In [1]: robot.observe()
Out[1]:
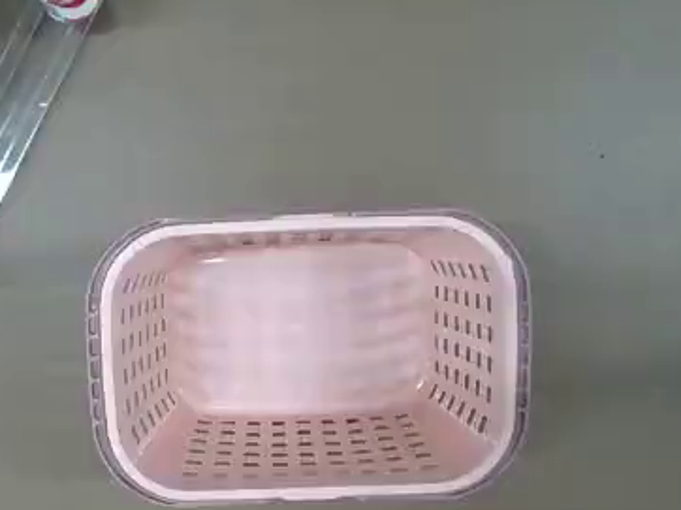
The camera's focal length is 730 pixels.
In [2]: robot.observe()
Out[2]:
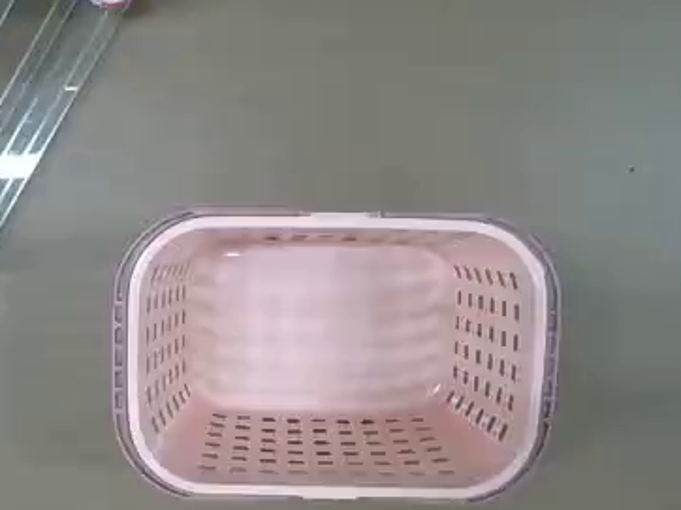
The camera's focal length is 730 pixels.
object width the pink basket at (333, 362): 199 millimetres
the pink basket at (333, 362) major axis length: 301 millimetres
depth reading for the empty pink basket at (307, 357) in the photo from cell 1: 668 millimetres
